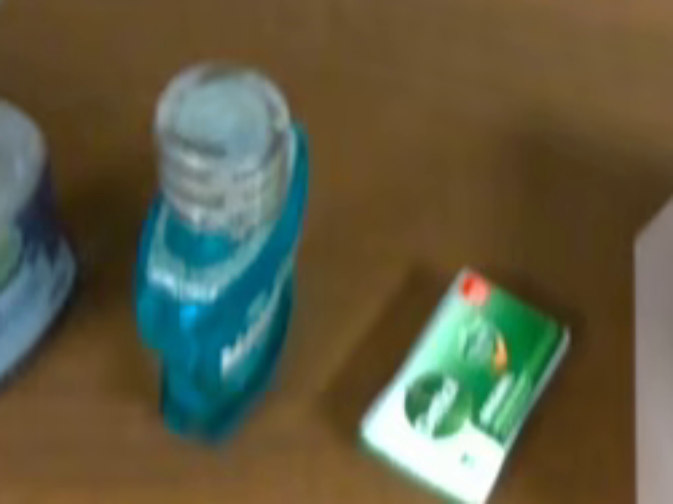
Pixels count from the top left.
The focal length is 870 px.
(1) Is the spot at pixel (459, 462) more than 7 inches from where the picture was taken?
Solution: Yes.
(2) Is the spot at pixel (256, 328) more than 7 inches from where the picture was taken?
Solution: Yes.
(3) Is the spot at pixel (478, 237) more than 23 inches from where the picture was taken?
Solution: No.
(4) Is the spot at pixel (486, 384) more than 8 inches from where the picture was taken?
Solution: Yes.
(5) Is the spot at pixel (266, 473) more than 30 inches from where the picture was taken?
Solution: No.
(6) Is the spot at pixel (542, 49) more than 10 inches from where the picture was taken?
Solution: Yes.
